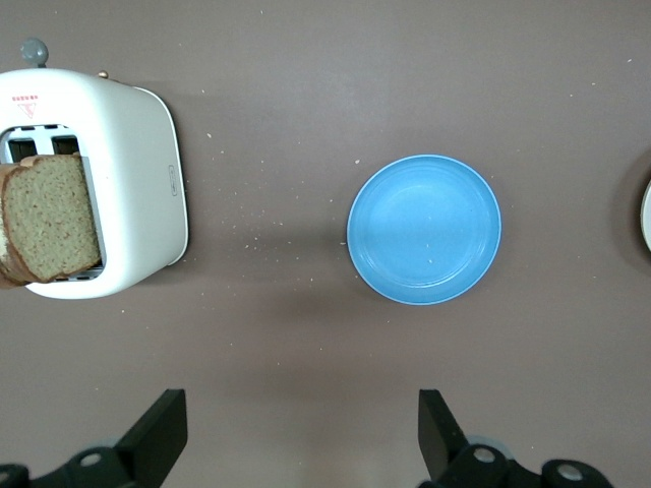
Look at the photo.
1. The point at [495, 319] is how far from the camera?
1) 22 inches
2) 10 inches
1) 22 inches
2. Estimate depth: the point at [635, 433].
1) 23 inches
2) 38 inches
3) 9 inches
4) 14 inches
1) 23 inches
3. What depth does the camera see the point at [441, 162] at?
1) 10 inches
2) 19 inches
2) 19 inches
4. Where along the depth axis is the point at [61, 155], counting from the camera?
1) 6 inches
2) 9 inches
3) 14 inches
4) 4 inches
3) 14 inches
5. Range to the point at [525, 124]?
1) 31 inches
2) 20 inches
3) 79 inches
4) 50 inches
2) 20 inches
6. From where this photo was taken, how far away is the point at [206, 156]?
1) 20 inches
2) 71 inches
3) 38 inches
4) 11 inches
1) 20 inches
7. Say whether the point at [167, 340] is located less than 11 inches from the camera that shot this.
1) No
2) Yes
1) No
